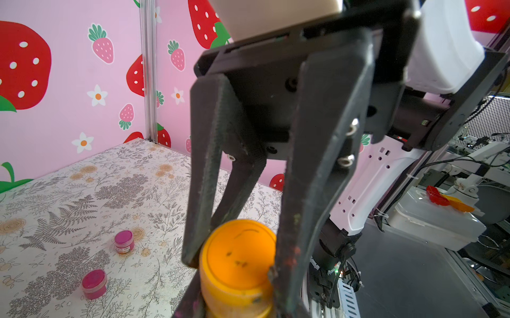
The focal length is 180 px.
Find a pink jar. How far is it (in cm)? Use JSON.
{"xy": [94, 279], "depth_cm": 30.2}
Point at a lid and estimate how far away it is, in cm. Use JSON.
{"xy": [415, 206], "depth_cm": 61.0}
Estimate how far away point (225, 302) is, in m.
0.061
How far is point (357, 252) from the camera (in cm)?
52.6
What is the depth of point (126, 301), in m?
0.314
